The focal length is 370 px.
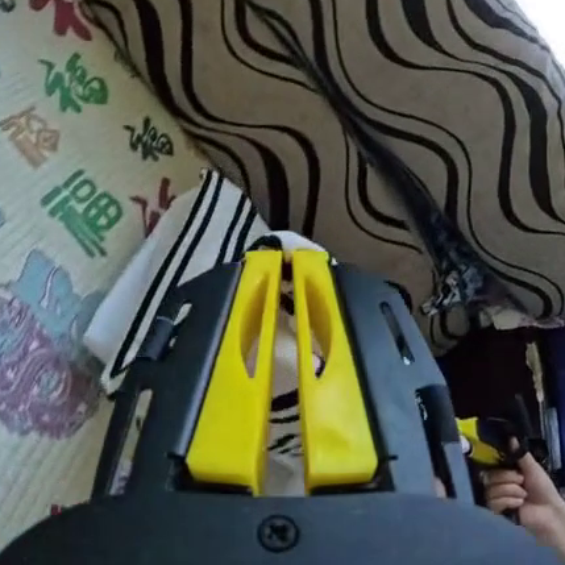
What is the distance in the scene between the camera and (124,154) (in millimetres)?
472

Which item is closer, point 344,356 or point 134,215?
point 344,356

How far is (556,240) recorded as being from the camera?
1.704ft

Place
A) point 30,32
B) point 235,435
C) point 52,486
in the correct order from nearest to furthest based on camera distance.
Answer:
point 235,435 → point 52,486 → point 30,32

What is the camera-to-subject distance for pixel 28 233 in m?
0.346

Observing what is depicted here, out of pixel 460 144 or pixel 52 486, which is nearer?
pixel 52 486

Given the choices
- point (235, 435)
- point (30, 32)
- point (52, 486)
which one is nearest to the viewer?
point (235, 435)

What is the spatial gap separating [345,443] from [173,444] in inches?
1.30

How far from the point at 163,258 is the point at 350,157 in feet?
1.149

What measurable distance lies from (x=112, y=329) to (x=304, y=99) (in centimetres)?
42.7

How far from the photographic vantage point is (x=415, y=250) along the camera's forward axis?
63.6 cm

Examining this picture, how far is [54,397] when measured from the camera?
1.063 ft

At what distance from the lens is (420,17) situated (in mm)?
412

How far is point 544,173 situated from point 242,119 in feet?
1.592

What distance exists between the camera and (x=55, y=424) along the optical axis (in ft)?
1.035

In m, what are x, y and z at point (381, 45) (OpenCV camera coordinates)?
(0.141, -0.333, 0.445)

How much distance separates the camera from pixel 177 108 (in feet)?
1.775

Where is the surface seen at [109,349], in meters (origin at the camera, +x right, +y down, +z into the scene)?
(-0.161, 0.065, 0.326)

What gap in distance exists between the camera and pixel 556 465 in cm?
45.6

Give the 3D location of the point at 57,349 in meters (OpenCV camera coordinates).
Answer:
(-0.231, 0.074, 0.340)

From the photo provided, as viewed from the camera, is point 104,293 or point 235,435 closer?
point 235,435

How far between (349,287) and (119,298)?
0.302 meters

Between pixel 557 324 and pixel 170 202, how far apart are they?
76.1 centimetres
